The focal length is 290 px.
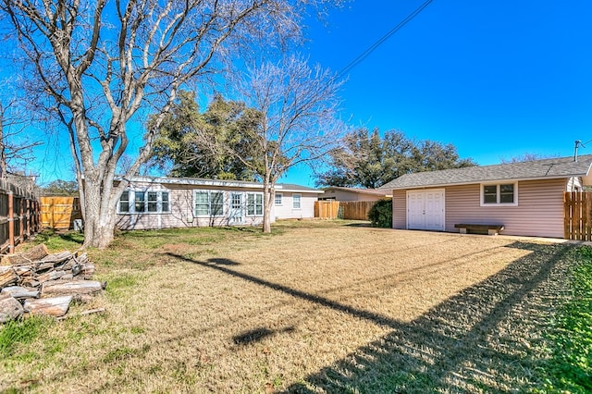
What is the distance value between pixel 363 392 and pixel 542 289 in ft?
13.2

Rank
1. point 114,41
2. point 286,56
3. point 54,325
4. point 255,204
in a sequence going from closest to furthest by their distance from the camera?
point 54,325 → point 114,41 → point 286,56 → point 255,204

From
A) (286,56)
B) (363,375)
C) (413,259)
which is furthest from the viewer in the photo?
(286,56)

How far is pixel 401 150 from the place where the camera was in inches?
1447

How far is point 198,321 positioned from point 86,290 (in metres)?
1.96

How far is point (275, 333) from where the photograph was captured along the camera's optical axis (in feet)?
9.70

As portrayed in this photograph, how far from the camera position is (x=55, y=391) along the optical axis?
204 centimetres

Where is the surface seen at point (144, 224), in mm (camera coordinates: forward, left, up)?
(14578, 7654, -1381)

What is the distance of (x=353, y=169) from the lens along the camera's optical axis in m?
14.0

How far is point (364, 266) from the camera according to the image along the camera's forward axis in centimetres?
609

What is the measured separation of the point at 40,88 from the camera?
877 centimetres

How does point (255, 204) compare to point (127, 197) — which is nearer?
point (127, 197)

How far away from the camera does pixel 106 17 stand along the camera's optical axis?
8.09 m

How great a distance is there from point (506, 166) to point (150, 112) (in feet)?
49.4

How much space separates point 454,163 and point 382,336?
38.6 m

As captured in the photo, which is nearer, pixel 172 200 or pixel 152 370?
pixel 152 370

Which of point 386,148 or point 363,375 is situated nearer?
point 363,375

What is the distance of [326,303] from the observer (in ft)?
12.5

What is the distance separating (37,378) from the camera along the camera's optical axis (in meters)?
2.20

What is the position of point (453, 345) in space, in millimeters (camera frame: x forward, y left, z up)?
(2666, -1460, -1374)

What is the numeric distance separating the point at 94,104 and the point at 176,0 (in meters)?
4.41

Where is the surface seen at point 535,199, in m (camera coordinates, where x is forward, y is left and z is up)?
(11.04, -9.16, -0.09)

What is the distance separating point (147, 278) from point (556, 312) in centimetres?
605
